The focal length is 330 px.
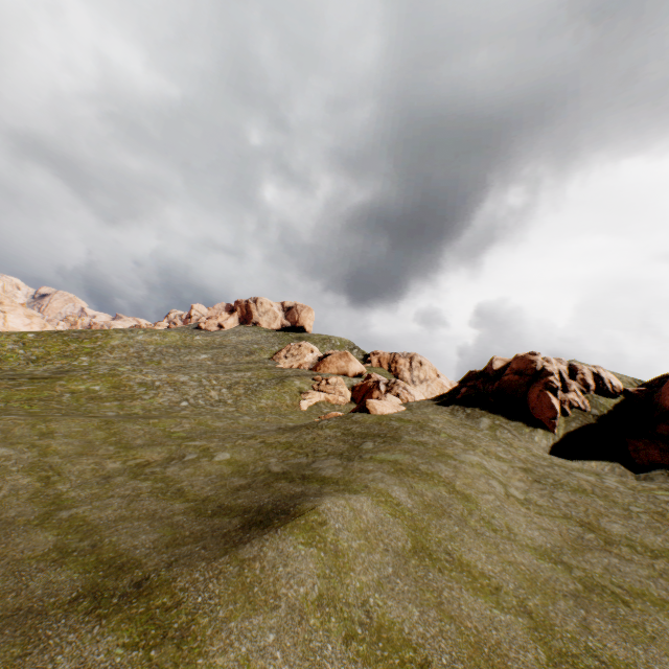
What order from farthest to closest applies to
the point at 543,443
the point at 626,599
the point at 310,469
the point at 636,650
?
1. the point at 543,443
2. the point at 310,469
3. the point at 626,599
4. the point at 636,650

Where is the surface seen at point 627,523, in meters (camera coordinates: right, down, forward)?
(10.28, 6.61, 11.73)

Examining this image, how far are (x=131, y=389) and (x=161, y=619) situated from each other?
1440 inches

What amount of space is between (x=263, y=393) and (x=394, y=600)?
36453mm

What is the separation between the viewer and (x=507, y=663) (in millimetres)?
5797

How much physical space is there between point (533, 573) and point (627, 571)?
9.73 ft

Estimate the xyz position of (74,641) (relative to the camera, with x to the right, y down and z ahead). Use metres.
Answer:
(-3.87, 4.58, 4.99)

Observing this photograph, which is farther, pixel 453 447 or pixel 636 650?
pixel 453 447

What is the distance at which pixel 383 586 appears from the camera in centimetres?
699

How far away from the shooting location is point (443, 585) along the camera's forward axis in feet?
24.1

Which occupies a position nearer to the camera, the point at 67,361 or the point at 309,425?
the point at 309,425

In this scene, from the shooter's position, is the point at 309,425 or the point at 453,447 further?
the point at 309,425

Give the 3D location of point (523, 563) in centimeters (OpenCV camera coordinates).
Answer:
(495, 602, 877)

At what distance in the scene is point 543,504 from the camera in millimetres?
12648

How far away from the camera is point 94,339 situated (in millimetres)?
63219

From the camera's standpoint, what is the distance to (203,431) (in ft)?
75.4

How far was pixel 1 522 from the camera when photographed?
984 centimetres

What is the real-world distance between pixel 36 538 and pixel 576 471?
21.2 metres

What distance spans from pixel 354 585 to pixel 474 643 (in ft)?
7.50

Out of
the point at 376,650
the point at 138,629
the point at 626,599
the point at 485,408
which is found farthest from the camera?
the point at 485,408

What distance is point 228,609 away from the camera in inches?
221

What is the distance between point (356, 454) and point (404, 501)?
5382mm

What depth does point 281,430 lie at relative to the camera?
23.0 metres
